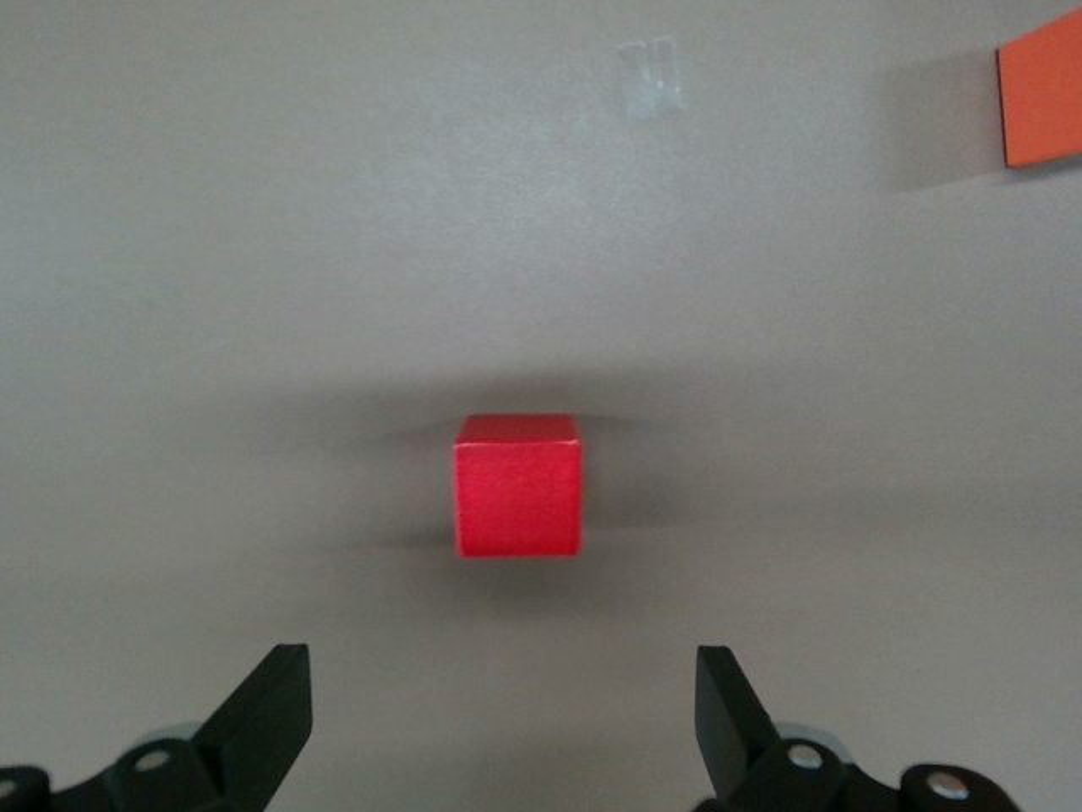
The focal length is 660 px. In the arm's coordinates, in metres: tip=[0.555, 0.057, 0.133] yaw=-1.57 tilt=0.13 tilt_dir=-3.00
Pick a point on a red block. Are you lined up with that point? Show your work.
Red block: at (516, 460)
Spot straight below the gripper: (515, 524)
Error right in the picture ≈ 0.001 m
Error up in the picture ≈ 0.026 m
Picture right, in the arm's axes = (cos(yaw), sin(yaw)) = (cos(-1.57), sin(-1.57)) = (0.001, -1.000)
Picture up, in the arm's axes = (-sin(yaw), cos(yaw)) = (1.000, 0.001)
Move = error right × picture right + error up × picture up = 0.001 × (0.001, -1.000) + 0.026 × (1.000, 0.001) = (0.026, -0.001) m
Target = tip + move = (0.555, 0.057) + (0.026, -0.001) = (0.581, 0.056) m
Length of the move = √(0.026² + (-0.001)²) = 0.026 m
Lined up (within 0.02 m)? 0.026 ≥ 0.02, so no
